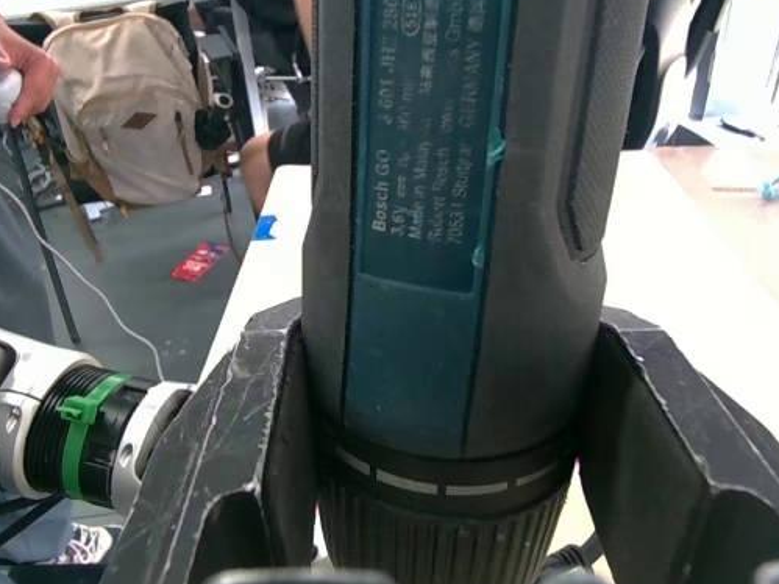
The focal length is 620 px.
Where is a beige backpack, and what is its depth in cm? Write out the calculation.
Location: (130, 94)
Edges: (118, 10), (149, 205)
Apparent size = sqrt((149 - 118)^2 + (205 - 10)^2) = 197 px
Real size ≈ 40.4 cm
Depth = focal length * real size / apparent size = 620 * 40.4 / 197 = 127.1 cm
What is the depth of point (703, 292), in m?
0.434
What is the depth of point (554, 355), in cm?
6.9
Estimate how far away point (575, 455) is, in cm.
8.3
